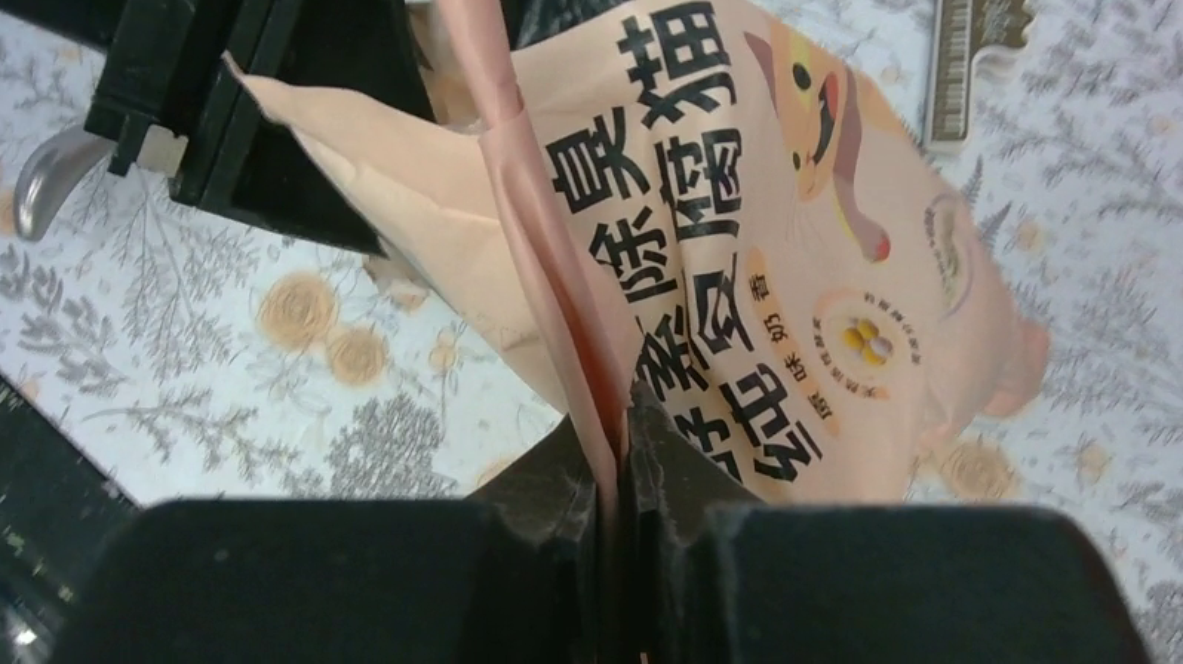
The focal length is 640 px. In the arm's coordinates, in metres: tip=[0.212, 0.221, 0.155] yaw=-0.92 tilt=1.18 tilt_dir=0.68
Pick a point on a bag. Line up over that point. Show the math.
Bag: at (679, 218)
Going straight down, the gripper lands at: (619, 394)
Error right in the picture ≈ 0.014 m
Error up in the picture ≈ 0.037 m
Picture right, in the arm's axes = (cos(yaw), sin(yaw)) = (cos(-0.92), sin(-0.92)) = (0.606, -0.796)
Picture up, in the arm's axes = (-sin(yaw), cos(yaw)) = (0.796, 0.606)
Move = error right · picture right + error up · picture up = 0.014 · (0.606, -0.796) + 0.037 · (0.796, 0.606) = (0.038, 0.011) m
Target = tip + move = (0.212, 0.221) + (0.038, 0.011) = (0.250, 0.232) m
Distance to move = √(0.038² + 0.011²) = 0.040 m
Lined up before the move (within 0.02 m)? 0.040 ≥ 0.02, so no
